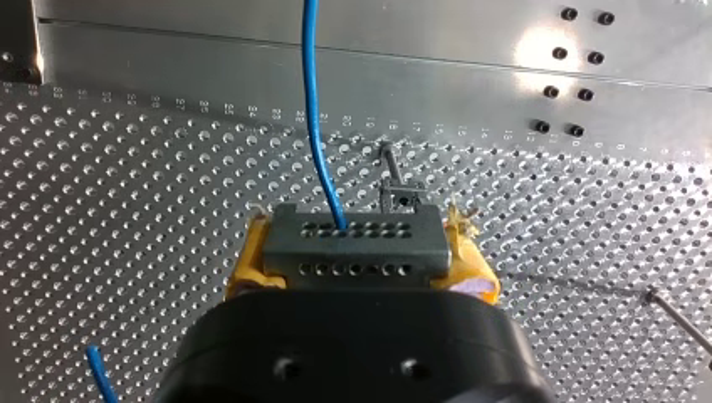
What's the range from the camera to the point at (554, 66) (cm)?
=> Somewhere near 41.2 centimeters.
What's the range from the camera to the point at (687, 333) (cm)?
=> Somewhere near 52.2 centimeters.
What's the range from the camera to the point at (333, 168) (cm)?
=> Somewhere near 44.5 centimeters.
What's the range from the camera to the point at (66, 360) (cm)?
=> Somewhere near 52.4 centimeters.
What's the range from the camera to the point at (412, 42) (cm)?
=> Somewhere near 40.3 centimeters.
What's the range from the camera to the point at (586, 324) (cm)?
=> Somewhere near 51.6 centimeters.
